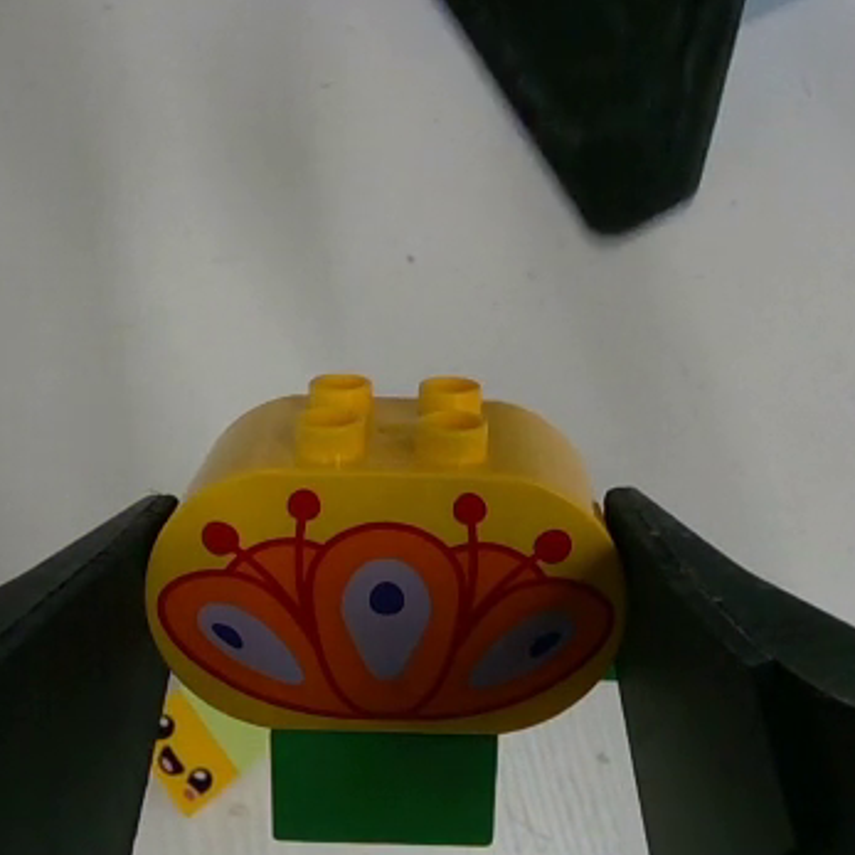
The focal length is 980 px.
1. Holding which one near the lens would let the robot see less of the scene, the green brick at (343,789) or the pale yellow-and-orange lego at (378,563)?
the pale yellow-and-orange lego
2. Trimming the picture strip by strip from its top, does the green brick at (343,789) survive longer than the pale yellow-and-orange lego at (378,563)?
yes
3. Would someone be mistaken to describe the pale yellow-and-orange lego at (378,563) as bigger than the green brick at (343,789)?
no
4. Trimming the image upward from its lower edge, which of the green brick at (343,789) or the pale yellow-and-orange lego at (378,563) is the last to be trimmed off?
the pale yellow-and-orange lego
